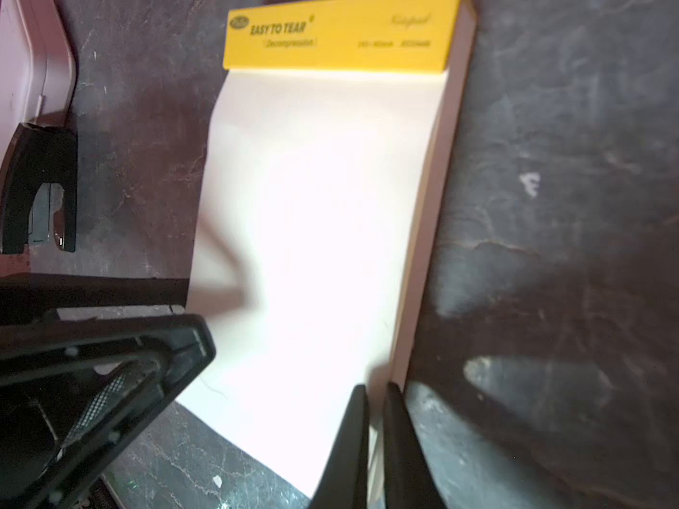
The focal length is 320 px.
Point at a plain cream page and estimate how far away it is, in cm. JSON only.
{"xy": [317, 141], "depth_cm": 9.9}
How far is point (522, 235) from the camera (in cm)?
8.5
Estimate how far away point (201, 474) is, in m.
0.194
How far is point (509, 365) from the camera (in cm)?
8.9
